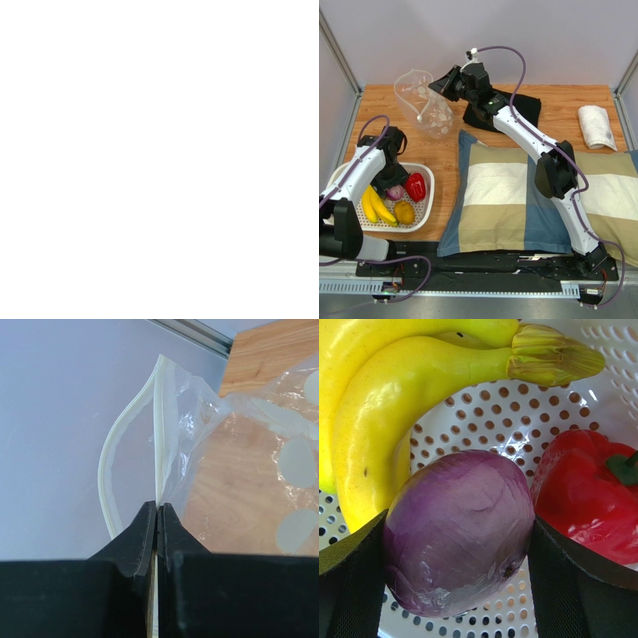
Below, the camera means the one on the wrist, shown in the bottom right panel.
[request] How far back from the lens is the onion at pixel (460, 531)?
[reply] ~10.5 centimetres.
